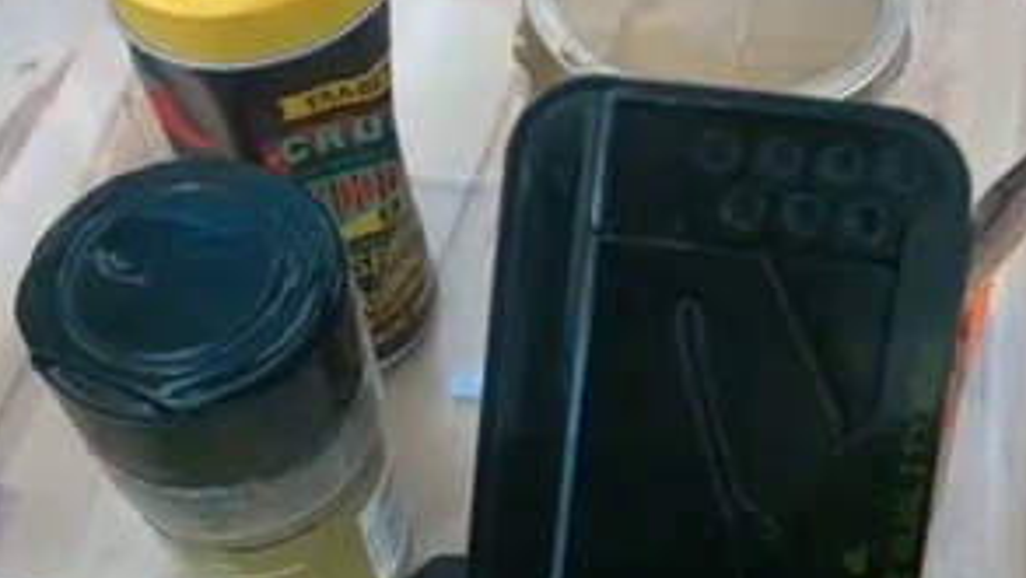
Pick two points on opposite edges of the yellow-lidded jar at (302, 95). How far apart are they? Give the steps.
True span ≈ 4.3 cm
Opposite edges: (170, 139), (390, 66)
Span in the image = √((390 − 170)² + (139 − 66)²) = 232 px
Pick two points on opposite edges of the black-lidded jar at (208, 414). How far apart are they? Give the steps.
True span ≈ 4.1 cm
Opposite edges: (113, 481), (355, 313)
Span in the image = √((355 − 113)² + (481 − 313)²) = 295 px
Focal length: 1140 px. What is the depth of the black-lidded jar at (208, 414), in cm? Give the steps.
Depth = focal length × true span ÷ span in the image = 1140 × 4.1 ÷ 295 = 15.8 cm
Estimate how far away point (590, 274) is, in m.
0.075
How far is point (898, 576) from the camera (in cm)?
7.7
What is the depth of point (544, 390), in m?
0.076
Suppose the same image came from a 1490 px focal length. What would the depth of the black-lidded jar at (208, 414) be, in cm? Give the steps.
Depth = focal length × true span ÷ span in the image = 1490 × 4.1 ÷ 295 = 20.7 cm
